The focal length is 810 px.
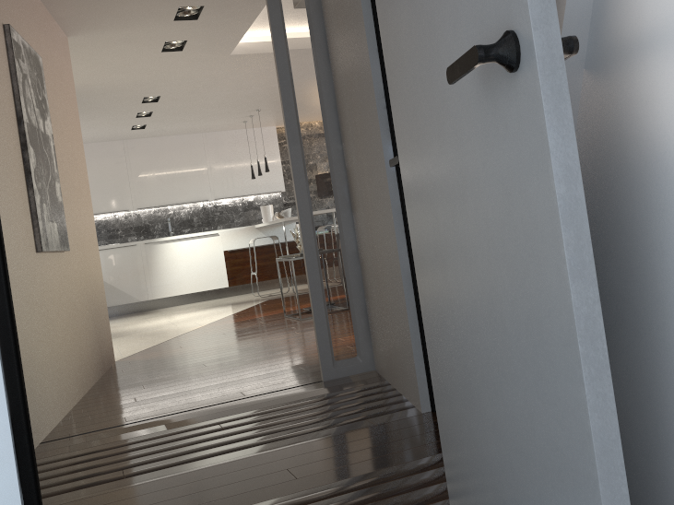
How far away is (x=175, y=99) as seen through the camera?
30.9ft

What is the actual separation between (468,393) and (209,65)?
6.76 meters

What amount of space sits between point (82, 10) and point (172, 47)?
141 cm

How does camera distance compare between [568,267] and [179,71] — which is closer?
[568,267]

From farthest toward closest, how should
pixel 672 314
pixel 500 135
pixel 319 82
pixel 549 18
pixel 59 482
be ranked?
pixel 319 82, pixel 59 482, pixel 500 135, pixel 672 314, pixel 549 18

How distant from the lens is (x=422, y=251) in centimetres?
189

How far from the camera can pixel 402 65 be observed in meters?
1.80

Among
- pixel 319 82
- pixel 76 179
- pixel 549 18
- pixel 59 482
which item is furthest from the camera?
pixel 76 179

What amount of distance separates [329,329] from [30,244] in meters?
1.53

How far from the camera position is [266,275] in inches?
485

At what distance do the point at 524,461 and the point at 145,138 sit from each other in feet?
37.5

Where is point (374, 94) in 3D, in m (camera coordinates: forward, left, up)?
(3.11, -0.15, 0.61)

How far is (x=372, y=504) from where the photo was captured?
87.3 inches

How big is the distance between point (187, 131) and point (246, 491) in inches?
395

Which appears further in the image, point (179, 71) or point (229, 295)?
point (229, 295)

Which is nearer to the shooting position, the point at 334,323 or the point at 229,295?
the point at 334,323

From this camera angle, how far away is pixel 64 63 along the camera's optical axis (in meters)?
5.99

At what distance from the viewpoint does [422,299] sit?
196 cm

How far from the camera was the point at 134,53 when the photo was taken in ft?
23.3

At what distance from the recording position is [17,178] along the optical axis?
160 inches

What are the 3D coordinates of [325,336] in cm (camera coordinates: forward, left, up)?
(416, 6, -43)

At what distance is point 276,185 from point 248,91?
10.9 feet

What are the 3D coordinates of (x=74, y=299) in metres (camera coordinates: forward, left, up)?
(5.09, 1.58, -0.28)
